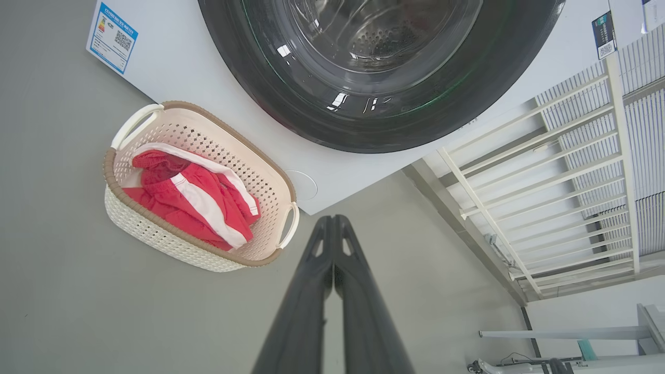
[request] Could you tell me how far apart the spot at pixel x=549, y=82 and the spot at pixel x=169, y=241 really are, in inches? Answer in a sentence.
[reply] The vector from the spot at pixel x=549, y=82 to the spot at pixel x=169, y=241 has a length of 25.9 in.
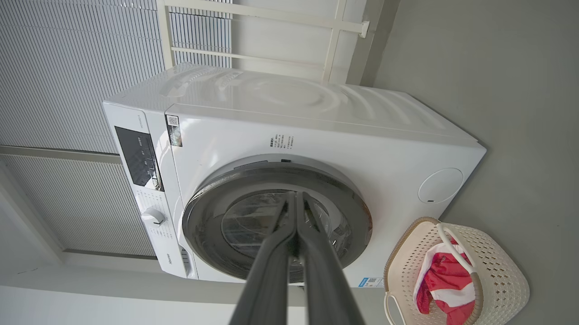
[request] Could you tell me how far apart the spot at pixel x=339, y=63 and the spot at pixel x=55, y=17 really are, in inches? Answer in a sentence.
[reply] The vector from the spot at pixel x=339, y=63 to the spot at pixel x=55, y=17 has a length of 54.3 in.
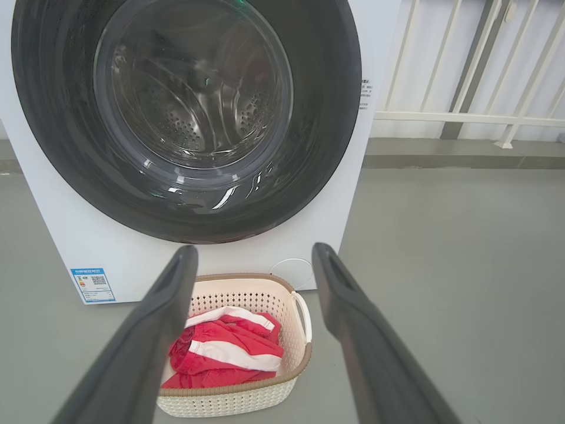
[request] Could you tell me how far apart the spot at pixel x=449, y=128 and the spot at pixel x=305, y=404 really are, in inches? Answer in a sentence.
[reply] The vector from the spot at pixel x=449, y=128 to the spot at pixel x=305, y=404 has a length of 59.1 in.
